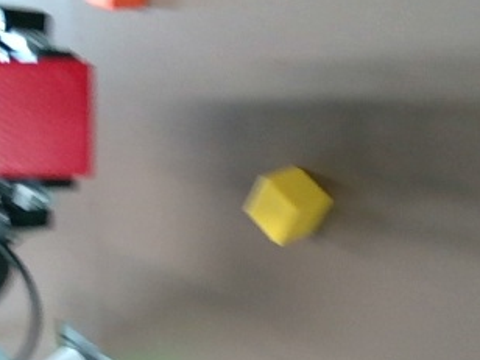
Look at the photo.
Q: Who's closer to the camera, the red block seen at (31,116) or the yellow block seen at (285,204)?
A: the red block
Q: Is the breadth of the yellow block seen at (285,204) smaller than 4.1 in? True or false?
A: true
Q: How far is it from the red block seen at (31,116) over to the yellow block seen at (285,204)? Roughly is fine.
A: roughly 14 in
